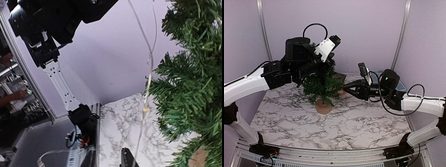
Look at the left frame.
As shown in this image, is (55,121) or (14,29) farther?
(55,121)

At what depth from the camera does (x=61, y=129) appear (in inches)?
28.87

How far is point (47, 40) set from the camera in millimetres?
455

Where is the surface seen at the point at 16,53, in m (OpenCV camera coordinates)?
(-0.496, -0.152, 0.684)

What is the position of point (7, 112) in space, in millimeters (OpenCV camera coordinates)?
(-2661, 773, 3247)

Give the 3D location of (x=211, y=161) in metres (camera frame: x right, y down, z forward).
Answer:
(0.156, 0.120, 0.180)

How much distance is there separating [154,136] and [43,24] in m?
0.480

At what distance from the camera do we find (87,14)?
0.423 feet

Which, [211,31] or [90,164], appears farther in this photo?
[211,31]

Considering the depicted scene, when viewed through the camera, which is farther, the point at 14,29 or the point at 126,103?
the point at 126,103

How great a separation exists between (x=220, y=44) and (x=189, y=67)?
0.220 feet

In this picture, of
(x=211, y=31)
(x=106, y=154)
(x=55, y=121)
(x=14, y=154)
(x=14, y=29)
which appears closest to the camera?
(x=211, y=31)

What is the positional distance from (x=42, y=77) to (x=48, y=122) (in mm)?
281

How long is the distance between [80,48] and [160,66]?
553 millimetres

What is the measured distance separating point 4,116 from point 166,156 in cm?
395.9

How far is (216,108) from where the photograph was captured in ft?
0.472

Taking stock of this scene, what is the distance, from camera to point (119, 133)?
56.5cm

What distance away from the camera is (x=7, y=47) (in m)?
0.785

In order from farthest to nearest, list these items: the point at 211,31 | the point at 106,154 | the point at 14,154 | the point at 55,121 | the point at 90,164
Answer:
the point at 55,121
the point at 14,154
the point at 106,154
the point at 211,31
the point at 90,164

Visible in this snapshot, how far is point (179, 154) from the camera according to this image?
219 mm

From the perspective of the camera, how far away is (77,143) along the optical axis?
0.593m

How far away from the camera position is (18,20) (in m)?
0.167

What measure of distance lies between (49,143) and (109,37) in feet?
1.913
